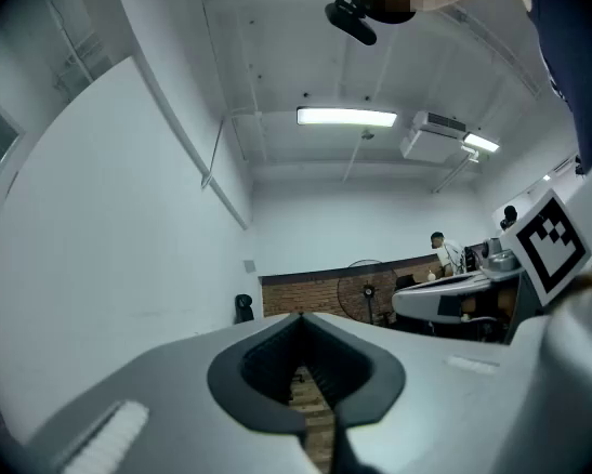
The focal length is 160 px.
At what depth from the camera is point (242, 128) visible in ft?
6.526

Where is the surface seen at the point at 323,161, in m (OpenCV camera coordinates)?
(0.464, -1.317, 2.672)

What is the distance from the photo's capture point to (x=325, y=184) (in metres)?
3.035

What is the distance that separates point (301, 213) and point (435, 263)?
283.7 cm

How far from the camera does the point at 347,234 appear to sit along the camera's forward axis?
2710 millimetres

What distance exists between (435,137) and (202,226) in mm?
3187

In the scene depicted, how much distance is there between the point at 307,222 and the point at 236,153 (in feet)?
5.054

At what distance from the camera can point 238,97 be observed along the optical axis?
1619mm

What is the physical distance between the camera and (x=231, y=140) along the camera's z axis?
1.794m

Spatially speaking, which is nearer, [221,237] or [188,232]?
[188,232]

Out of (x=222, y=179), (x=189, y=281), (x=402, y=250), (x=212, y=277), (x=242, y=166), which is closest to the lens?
(x=189, y=281)

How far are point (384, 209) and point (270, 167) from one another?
2.277m

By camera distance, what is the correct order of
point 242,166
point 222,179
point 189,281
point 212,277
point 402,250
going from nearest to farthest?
1. point 189,281
2. point 212,277
3. point 222,179
4. point 242,166
5. point 402,250

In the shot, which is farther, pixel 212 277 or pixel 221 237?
pixel 221 237

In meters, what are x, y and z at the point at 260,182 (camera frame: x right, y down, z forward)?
(-0.693, -1.053, 3.032)

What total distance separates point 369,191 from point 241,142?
2.473 metres

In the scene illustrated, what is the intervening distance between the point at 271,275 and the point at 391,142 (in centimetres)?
309.3

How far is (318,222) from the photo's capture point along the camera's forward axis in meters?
2.768

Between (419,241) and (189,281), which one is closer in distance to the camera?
(189,281)

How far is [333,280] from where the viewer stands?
256.0cm

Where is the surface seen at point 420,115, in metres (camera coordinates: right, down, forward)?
(1.686, -1.683, 1.573)

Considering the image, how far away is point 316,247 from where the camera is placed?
2.633 meters

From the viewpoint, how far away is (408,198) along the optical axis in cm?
298.5
